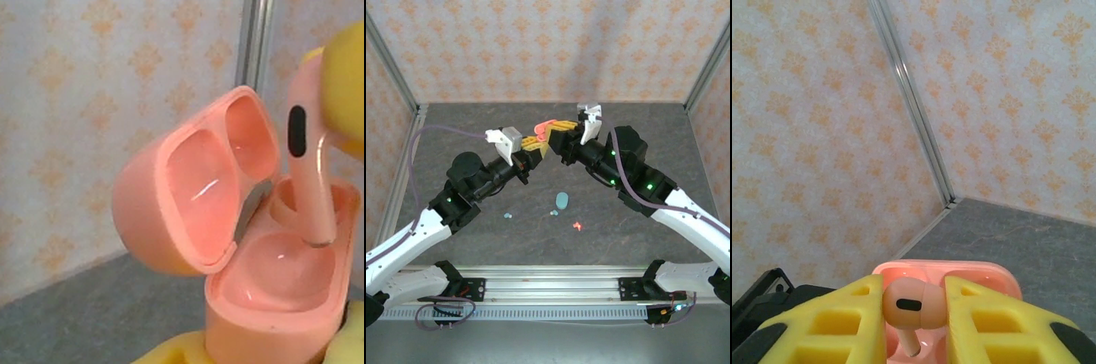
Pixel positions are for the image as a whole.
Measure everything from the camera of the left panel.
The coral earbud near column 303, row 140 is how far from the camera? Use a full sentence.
The coral earbud near column 303, row 140 sits 8.3cm from the camera.
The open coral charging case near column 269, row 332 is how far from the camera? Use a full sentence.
The open coral charging case near column 269, row 332 sits 7.3cm from the camera.
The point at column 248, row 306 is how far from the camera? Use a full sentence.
The point at column 248, row 306 sits 8.1cm from the camera.
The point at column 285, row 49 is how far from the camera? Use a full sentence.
The point at column 285, row 49 sits 82.5cm from the camera.
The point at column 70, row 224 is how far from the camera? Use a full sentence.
The point at column 70, row 224 sits 75.5cm from the camera.
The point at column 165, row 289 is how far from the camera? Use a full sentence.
The point at column 165, row 289 sits 75.1cm from the camera.
